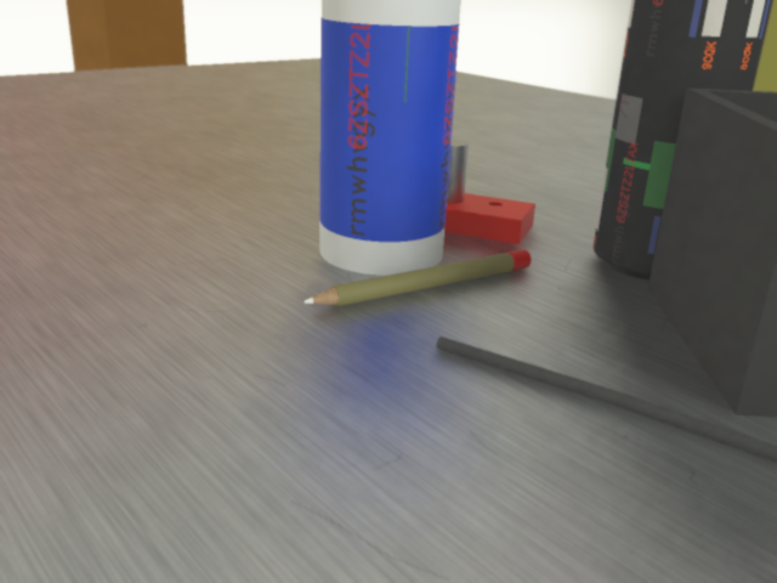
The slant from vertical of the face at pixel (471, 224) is 0°.
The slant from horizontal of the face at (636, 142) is 90°.
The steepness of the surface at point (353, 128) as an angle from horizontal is 90°.
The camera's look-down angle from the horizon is 24°.
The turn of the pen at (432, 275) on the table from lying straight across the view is 31°.
